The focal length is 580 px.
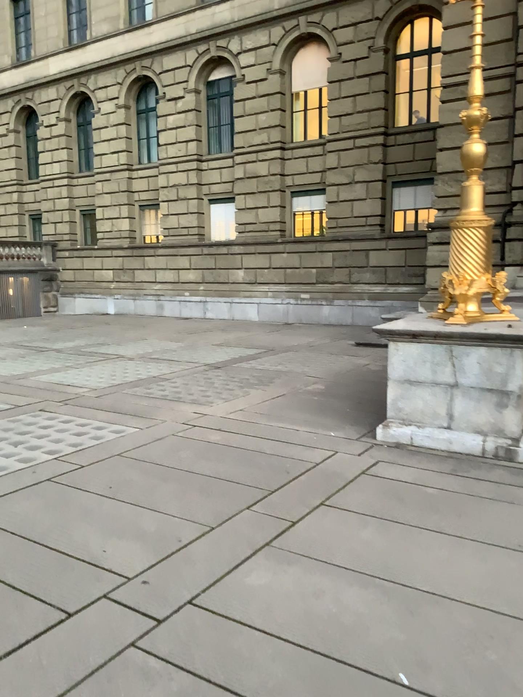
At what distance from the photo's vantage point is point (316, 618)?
2783 mm

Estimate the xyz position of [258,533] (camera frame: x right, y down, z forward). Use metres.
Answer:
(-0.01, 1.23, 3.68)

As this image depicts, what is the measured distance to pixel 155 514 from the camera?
13.0ft

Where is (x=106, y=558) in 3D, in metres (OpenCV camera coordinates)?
(-0.90, 1.27, 3.37)

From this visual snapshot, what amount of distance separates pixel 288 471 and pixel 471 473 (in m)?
1.47

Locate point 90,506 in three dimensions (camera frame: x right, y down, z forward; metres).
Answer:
(-1.21, 1.17, 4.09)

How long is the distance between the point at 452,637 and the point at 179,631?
125 centimetres

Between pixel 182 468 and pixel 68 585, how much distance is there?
183 cm

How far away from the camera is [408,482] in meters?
4.52

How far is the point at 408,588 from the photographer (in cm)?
304

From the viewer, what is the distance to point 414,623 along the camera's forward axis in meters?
2.74

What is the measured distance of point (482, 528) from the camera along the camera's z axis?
12.2ft

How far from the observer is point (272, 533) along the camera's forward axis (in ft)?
12.1

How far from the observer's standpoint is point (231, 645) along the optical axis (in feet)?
8.46

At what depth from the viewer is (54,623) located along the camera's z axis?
2732mm
